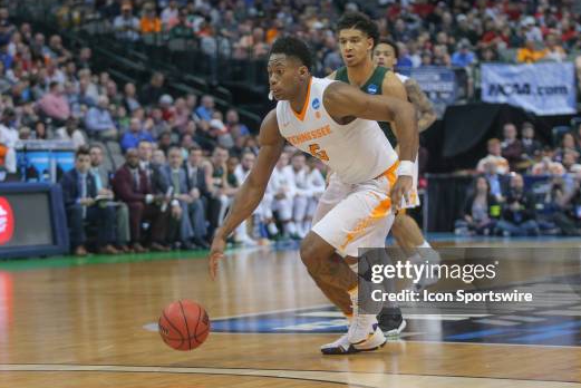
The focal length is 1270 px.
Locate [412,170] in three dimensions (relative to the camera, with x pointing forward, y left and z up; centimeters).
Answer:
(725, -69, 14)

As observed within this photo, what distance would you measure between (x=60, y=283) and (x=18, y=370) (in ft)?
23.4

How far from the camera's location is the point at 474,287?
11.9 metres

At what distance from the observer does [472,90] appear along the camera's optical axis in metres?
26.6

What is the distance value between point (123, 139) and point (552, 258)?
8.63m

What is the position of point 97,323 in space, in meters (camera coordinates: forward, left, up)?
(10.06, 1.53, -1.03)

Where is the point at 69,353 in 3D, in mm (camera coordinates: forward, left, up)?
(8154, 1416, -1026)

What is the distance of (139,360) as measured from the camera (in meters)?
7.75

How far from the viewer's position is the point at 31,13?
27.9 meters

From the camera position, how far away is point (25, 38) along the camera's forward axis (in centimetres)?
2488

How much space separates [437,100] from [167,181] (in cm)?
741

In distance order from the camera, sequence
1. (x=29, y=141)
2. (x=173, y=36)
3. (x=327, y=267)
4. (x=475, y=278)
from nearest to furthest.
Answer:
(x=327, y=267)
(x=475, y=278)
(x=29, y=141)
(x=173, y=36)

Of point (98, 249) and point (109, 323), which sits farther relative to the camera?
point (98, 249)

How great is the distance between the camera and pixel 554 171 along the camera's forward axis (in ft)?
78.1

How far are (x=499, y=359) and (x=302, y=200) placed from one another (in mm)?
16218

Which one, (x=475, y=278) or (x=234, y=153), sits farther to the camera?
(x=234, y=153)

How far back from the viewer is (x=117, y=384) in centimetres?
674

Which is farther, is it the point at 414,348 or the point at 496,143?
the point at 496,143

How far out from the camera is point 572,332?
8.65 metres

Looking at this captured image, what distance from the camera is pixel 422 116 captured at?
33.9 ft

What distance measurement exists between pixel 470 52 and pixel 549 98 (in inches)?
107

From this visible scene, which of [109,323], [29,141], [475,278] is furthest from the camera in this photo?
[29,141]

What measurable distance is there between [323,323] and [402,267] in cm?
91
